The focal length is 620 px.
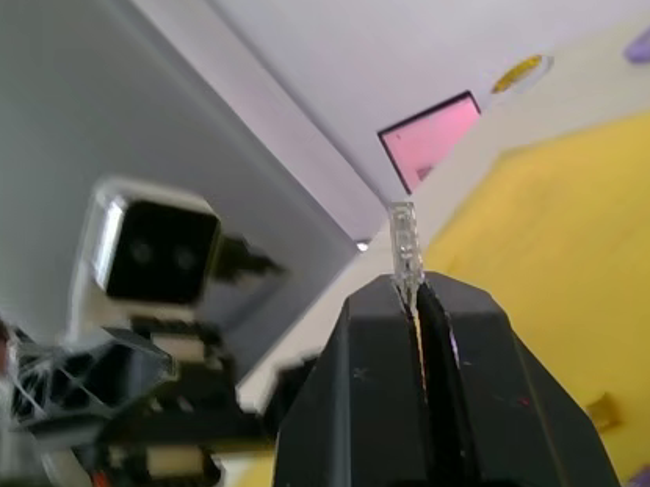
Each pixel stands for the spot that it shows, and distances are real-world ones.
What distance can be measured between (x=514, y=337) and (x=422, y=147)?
3.378 ft

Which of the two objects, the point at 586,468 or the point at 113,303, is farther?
the point at 113,303

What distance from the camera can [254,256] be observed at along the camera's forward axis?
26.9cm

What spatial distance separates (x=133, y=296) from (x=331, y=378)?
0.18m

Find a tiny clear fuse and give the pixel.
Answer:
[404,237]

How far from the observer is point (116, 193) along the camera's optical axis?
0.22 metres

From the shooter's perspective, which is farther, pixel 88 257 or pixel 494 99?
pixel 494 99

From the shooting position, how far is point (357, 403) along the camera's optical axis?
6.4 cm

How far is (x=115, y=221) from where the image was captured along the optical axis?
23.1 centimetres

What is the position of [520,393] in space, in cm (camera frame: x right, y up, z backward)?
(2.1, -1.6, -6.6)

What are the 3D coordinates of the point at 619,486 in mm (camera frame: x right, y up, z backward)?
(30, -25, -60)

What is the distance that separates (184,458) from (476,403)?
158mm

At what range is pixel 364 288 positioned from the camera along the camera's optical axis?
0.296 ft

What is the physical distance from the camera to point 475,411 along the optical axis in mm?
63

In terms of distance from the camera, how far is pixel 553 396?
6.7 centimetres

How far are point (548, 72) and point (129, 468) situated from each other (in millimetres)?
690

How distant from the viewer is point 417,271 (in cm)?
9.7

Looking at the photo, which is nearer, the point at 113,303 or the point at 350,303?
the point at 350,303
